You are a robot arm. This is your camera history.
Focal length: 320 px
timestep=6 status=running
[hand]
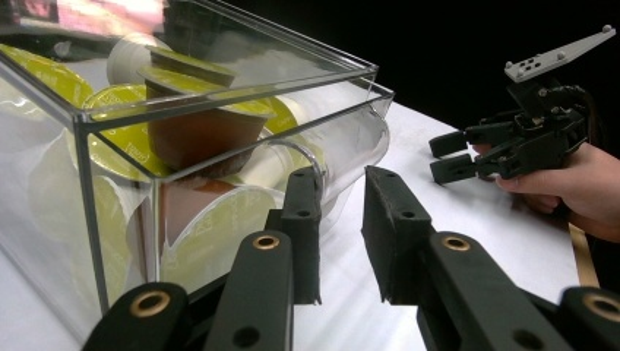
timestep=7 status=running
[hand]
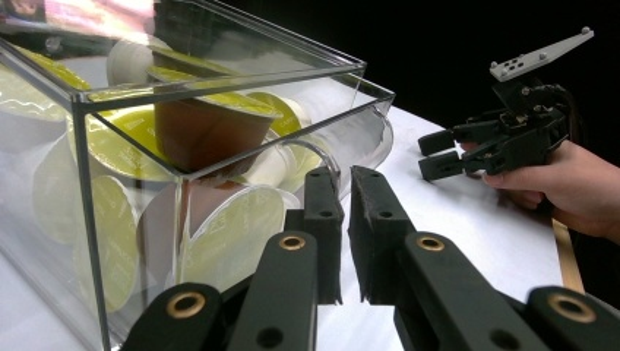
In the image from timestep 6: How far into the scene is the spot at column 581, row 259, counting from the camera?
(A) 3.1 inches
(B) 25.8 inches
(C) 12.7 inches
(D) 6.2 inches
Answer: (C) 12.7 inches
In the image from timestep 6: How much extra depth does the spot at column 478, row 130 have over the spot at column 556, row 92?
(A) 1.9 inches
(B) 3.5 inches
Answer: (B) 3.5 inches
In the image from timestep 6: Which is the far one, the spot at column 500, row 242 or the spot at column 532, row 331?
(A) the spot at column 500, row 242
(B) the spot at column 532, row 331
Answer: (A) the spot at column 500, row 242
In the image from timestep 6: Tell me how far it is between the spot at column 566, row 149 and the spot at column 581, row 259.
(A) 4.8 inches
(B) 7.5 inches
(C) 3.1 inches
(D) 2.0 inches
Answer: (A) 4.8 inches
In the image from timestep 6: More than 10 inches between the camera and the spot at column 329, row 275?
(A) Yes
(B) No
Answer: (B) No
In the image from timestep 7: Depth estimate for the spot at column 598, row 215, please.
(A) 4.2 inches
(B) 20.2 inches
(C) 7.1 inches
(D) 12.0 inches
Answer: (D) 12.0 inches
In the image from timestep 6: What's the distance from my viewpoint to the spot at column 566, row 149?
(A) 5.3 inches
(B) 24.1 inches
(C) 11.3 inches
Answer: (C) 11.3 inches
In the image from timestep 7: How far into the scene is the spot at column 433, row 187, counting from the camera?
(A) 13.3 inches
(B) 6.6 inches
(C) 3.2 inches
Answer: (A) 13.3 inches
